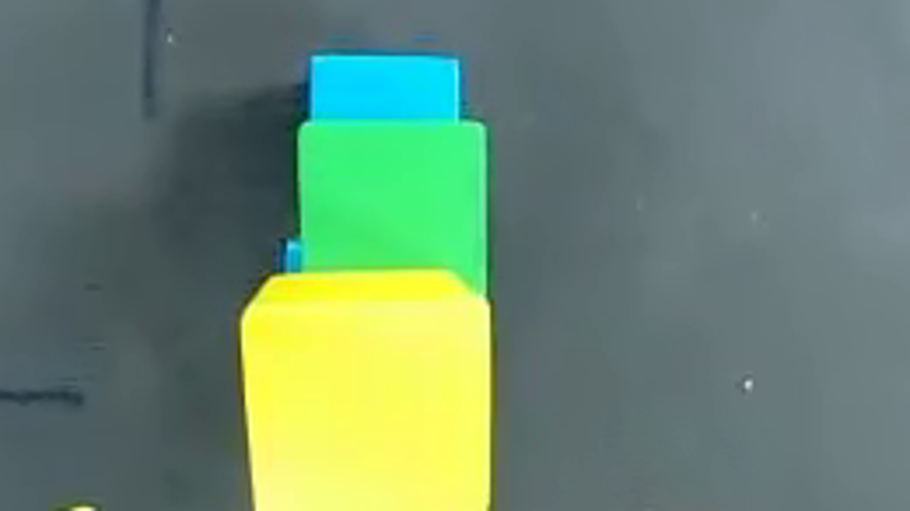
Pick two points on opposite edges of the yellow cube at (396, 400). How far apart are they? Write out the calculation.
Actual size ≈ 3.0 cm
Edges: (246, 400), (488, 400)
Size in pixels = 488 - 246 = 242 px
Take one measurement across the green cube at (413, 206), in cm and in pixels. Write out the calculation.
Actual size ≈ 2.9 cm
Edges: (302, 206), (484, 206)
Size in pixels = 484 - 302 = 182 px
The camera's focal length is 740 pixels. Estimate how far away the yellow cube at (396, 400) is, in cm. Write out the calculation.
Distance = focal length · actual size / size in pixels = 740 · 3.0 / 242 = 9.2 cm
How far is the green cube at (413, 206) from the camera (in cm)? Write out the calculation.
Distance = focal length · actual size / size in pixels = 740 · 2.9 / 182 = 11.8 cm
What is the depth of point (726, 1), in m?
0.175
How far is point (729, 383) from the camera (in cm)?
18.3
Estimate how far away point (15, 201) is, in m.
0.174
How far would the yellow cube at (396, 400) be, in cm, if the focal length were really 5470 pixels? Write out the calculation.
Distance = focal length · actual size / size in pixels = 5470 · 3.0 / 242 = 67.8 cm
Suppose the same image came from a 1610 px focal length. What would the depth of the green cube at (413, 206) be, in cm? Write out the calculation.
Distance = focal length · actual size / size in pixels = 1610 · 2.9 / 182 = 25.7 cm
